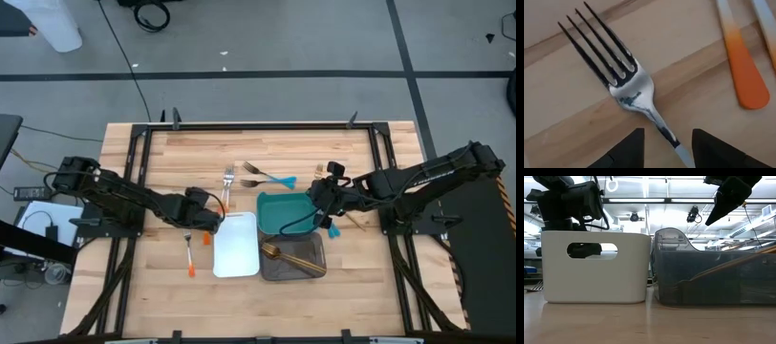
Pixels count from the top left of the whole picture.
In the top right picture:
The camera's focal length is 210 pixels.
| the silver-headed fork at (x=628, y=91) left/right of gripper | left |
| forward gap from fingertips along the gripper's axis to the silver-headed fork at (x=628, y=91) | 2.8 centimetres |
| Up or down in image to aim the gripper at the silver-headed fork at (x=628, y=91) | up |
